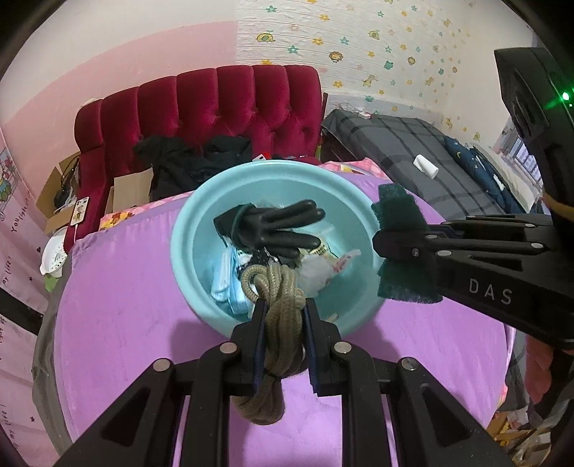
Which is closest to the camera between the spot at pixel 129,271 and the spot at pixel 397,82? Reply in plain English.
Depth-wise, of the spot at pixel 129,271 and the spot at pixel 397,82, the nearer is the spot at pixel 129,271.
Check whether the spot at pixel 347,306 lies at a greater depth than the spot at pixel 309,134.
no
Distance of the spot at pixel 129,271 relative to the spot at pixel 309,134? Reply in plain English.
The real-world distance between the spot at pixel 309,134 and the spot at pixel 129,271 is approximately 43 in.
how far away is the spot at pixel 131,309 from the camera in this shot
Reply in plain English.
The camera is separated from the spot at pixel 131,309 by 10 in.
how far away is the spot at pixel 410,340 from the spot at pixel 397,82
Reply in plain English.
The segment joining the spot at pixel 397,82 and the spot at pixel 410,340 has a length of 68 in.
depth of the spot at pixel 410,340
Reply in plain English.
In this image, the depth of the spot at pixel 410,340 is roughly 11 in.
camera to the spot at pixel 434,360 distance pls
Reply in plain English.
In camera coordinates, the spot at pixel 434,360 has a depth of 10 in.
